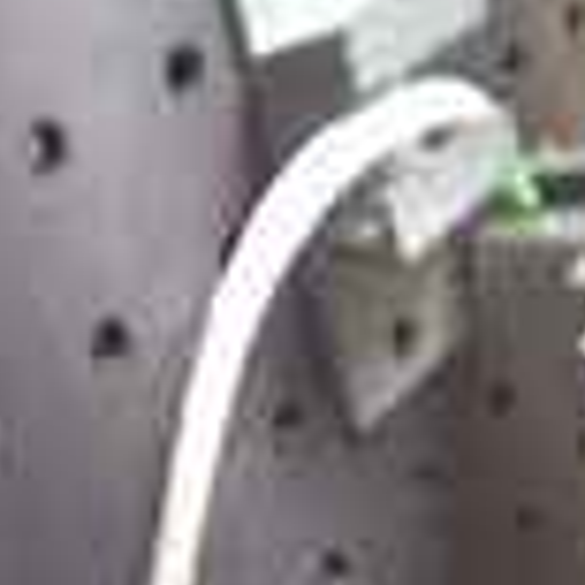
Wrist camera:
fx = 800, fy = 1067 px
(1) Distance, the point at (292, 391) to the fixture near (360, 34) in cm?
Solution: about 5.0 cm
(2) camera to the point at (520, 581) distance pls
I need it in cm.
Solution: about 17.2 cm
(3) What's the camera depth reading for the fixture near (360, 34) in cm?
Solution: about 10.5 cm
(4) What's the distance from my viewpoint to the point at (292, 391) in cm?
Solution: about 13.5 cm
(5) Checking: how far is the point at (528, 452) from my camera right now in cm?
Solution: about 17.1 cm
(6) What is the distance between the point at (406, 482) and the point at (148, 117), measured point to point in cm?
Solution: about 7.2 cm
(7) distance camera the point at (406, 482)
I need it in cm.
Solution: about 15.1 cm
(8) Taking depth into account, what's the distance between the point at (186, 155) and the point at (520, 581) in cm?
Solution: about 10.7 cm
